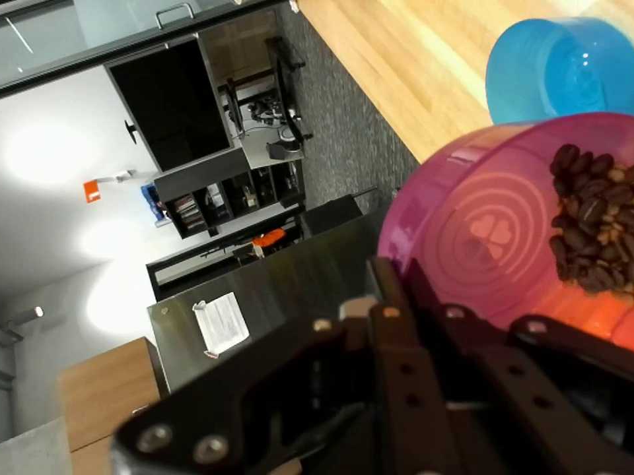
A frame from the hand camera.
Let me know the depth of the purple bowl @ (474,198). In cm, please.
19.1
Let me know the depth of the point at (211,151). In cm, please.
476.9
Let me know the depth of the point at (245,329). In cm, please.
233.3
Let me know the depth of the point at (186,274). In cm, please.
536.4
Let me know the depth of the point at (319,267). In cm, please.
268.1
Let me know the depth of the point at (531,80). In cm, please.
39.7
